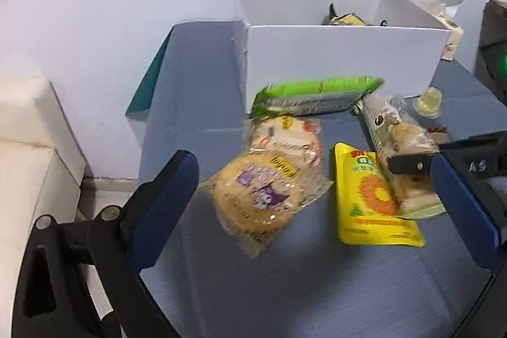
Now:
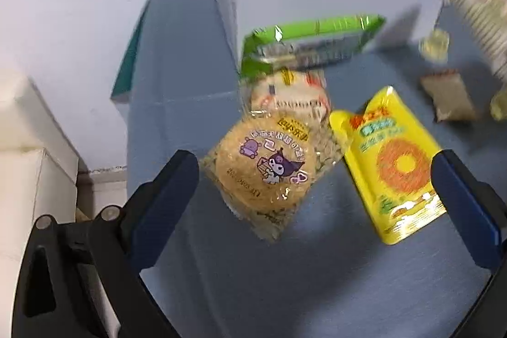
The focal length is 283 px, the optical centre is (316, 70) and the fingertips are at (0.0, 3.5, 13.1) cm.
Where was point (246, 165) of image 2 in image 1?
[240, 191]
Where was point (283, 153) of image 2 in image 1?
[273, 186]
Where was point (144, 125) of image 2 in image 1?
[158, 147]
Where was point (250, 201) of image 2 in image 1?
[240, 221]
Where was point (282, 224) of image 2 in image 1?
[264, 244]
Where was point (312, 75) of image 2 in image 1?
[309, 122]
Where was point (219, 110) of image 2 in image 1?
[224, 143]
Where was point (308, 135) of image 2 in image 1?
[296, 173]
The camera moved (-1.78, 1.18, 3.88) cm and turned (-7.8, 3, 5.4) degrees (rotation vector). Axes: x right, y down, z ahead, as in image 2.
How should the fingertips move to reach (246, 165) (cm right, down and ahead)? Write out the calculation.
Match in image 1: (240, 191)
Lens distortion: too large to triangulate
Depth by eye ≈ 19.1 cm
Right of the camera ≈ -5.1 cm
Down from the camera ≈ 6.8 cm
Offset = (right, down, depth) − fingertips = (-5.1, 6.8, 19.1) − (0.0, 3.5, 13.1) = (-5.1, 3.3, 6.0) cm
Between the fingers? no
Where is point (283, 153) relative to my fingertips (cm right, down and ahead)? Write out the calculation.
Match in image 1: (273, 186)
Lens distortion: too large to triangulate
Depth by eye ≈ 20.2 cm
Right of the camera ≈ -2.4 cm
Down from the camera ≈ 6.1 cm
Offset = (right, down, depth) − fingertips = (-2.4, 6.1, 20.2) − (0.0, 3.5, 13.1) = (-2.4, 2.6, 7.1) cm
Between the fingers? no
